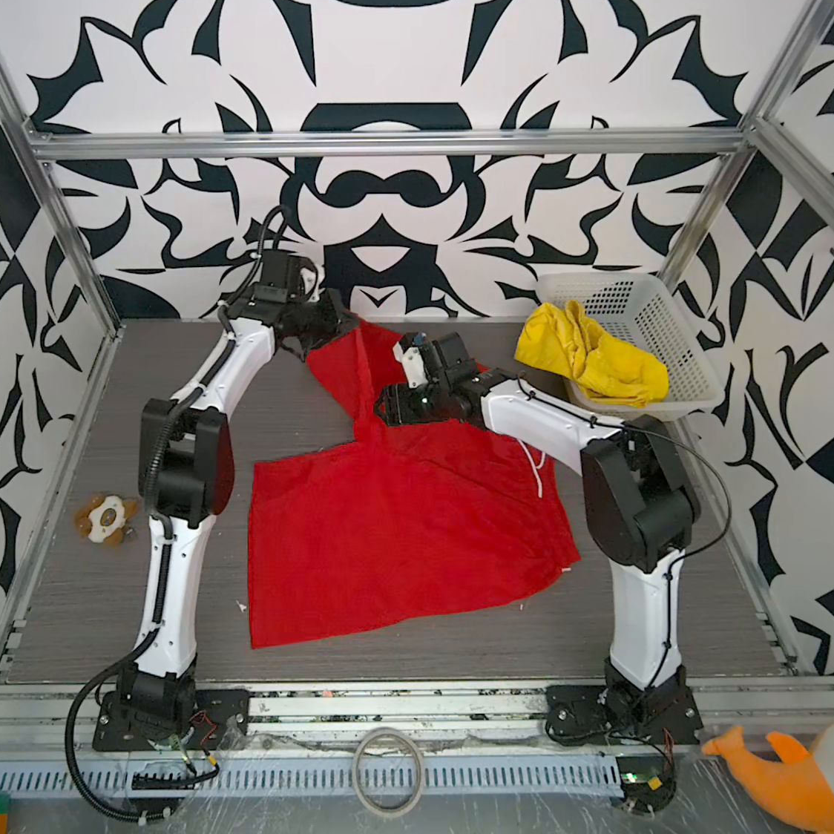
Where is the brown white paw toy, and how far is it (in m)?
(107, 519), 0.905 m
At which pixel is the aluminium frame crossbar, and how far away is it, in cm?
(670, 137), 113.0 cm
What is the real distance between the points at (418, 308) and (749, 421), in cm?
65.6
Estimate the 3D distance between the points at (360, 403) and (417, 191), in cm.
41.5
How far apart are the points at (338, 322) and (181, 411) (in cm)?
34.0
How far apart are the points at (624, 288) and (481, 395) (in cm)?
67.5
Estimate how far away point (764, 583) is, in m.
0.928
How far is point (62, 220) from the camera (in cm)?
105.1
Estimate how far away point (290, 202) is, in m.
1.073
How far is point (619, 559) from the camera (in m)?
0.560
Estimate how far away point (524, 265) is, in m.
1.193
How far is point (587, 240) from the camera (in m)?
1.145
